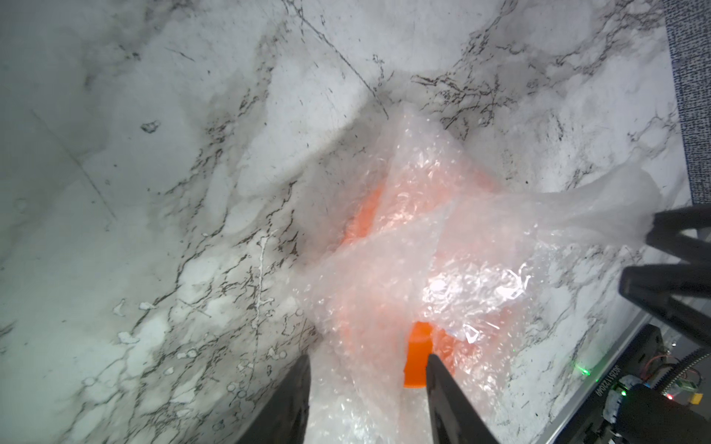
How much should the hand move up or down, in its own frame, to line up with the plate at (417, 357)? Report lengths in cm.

5.6 down

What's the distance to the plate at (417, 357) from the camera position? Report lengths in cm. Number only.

16.1

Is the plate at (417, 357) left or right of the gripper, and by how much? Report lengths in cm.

3.5 to the right

